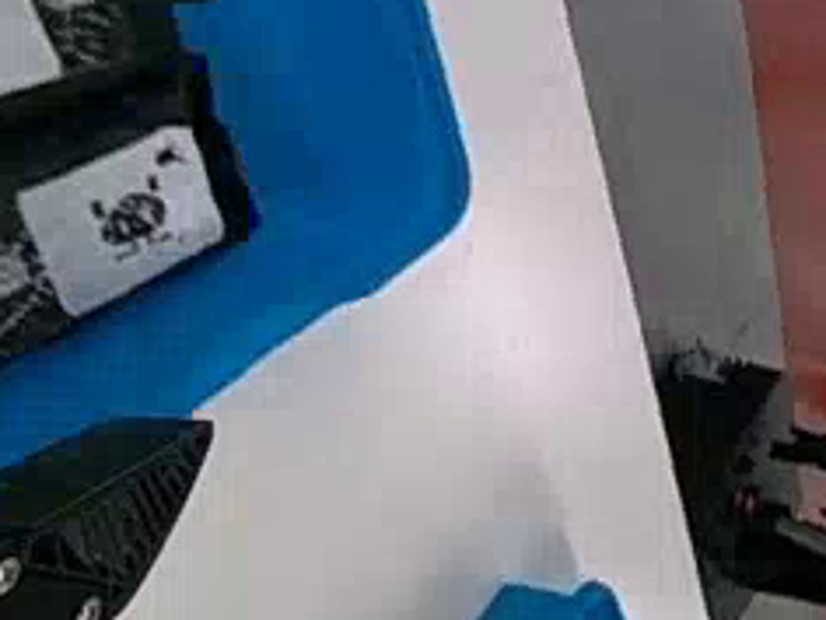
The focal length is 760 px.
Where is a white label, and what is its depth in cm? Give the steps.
Position in the image: (124, 218)
Endpoints: (44, 257), (207, 185)
Span in the image = √((207 − 44)² + (257 − 185)²) = 178 px
Real span ≈ 6.2 cm
Depth = focal length × real span / span in the image = 760 × 6.2 / 178 = 26.5 cm
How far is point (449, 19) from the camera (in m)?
0.435
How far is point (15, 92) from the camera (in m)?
0.251
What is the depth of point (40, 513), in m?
0.121
